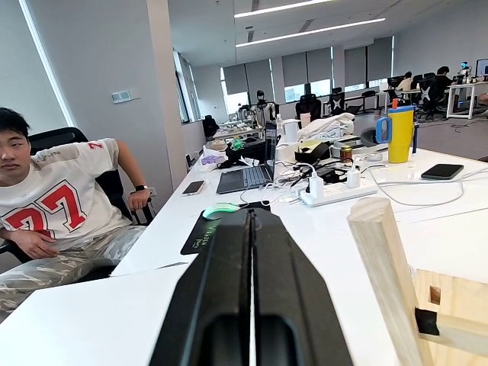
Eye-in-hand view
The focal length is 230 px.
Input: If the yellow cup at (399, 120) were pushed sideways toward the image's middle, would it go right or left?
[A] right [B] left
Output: B
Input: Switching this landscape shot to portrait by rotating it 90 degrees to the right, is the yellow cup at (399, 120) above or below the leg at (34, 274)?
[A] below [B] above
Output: A
